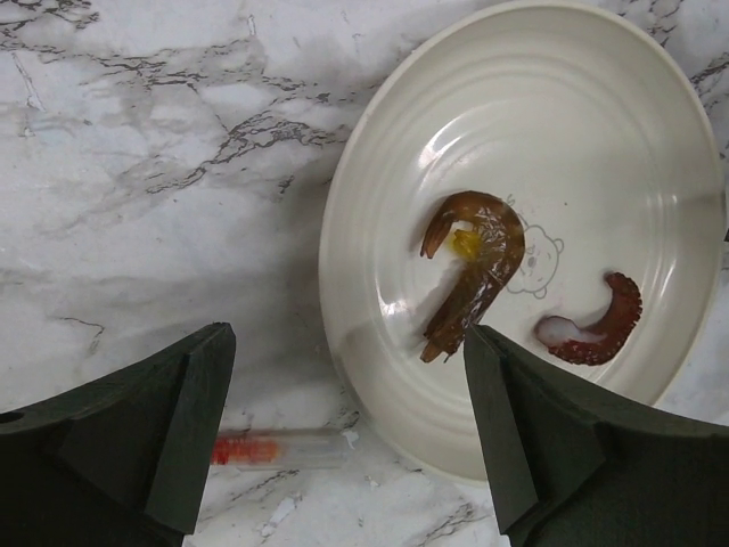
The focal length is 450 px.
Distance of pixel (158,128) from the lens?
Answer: I'd say 0.154 metres.
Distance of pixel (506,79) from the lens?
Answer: I'd say 0.188 metres.
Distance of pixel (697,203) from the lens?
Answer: I'd say 0.213 metres.
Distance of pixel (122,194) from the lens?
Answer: I'd say 0.153 metres.
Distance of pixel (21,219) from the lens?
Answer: I'd say 0.145 metres.
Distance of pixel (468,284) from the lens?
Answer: I'd say 0.189 metres.
